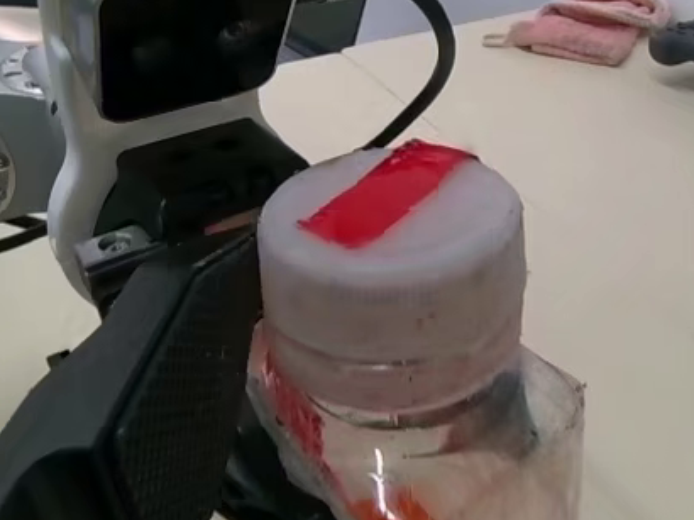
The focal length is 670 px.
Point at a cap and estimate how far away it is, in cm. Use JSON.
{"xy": [391, 251], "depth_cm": 8.7}
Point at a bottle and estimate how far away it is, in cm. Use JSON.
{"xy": [398, 393], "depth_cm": 9.2}
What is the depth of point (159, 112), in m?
0.151
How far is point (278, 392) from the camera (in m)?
0.101
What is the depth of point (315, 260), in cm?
8.7
